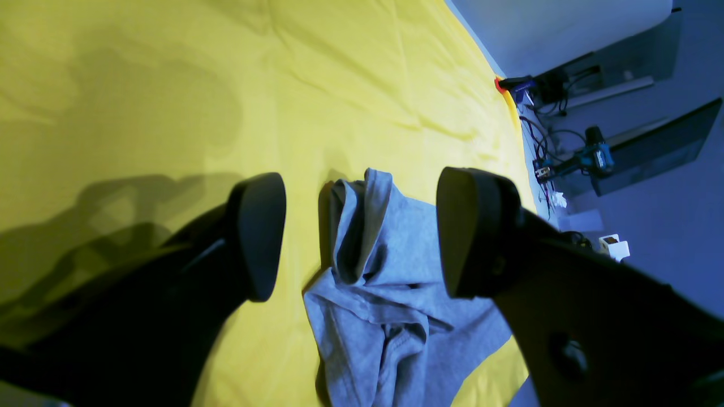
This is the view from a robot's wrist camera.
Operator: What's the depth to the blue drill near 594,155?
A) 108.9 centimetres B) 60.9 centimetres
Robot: A)
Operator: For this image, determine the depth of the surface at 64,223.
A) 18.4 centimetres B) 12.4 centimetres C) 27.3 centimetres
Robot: B)
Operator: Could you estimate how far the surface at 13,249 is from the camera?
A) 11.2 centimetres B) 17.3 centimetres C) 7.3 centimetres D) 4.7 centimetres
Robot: A)
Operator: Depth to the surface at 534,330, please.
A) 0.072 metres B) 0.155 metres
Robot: A)
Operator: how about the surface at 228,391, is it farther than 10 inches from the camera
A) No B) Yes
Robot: A)
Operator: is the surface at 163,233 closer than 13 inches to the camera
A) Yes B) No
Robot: A)
